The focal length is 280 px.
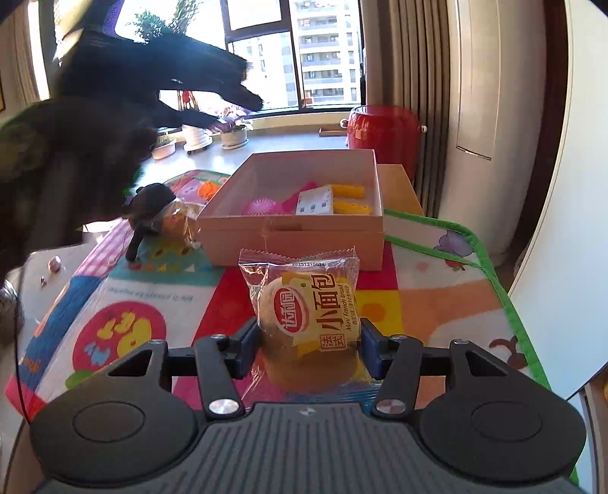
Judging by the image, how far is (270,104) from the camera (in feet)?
8.911

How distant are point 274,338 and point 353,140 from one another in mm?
948

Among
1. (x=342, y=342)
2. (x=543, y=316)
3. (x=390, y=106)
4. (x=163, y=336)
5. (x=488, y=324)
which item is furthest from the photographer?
(x=390, y=106)

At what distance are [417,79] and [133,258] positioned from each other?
3.509 feet

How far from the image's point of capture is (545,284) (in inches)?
23.37

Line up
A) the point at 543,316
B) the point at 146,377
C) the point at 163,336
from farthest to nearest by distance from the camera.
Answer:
1. the point at 543,316
2. the point at 163,336
3. the point at 146,377

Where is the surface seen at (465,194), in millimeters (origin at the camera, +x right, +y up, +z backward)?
(557, 222, -881)

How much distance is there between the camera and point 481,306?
0.783 ft

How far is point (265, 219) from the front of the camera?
280 millimetres

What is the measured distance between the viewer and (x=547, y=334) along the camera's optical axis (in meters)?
0.570

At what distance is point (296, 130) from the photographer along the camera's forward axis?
106.17 inches

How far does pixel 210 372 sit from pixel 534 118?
1046mm

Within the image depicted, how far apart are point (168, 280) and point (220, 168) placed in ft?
6.771

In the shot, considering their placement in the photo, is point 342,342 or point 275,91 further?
point 275,91

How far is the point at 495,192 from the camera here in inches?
31.51

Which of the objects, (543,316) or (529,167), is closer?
(543,316)

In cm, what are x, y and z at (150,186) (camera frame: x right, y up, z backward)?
(-24.7, 11.0, -38.8)

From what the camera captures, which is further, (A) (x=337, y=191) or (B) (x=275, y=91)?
(B) (x=275, y=91)

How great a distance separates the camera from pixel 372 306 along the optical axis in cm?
26.5

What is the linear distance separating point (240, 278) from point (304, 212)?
11.9 cm

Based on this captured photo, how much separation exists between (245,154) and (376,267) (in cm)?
232.8

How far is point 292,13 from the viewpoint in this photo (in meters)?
2.006

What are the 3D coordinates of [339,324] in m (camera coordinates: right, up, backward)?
(0.013, -0.028, -0.115)
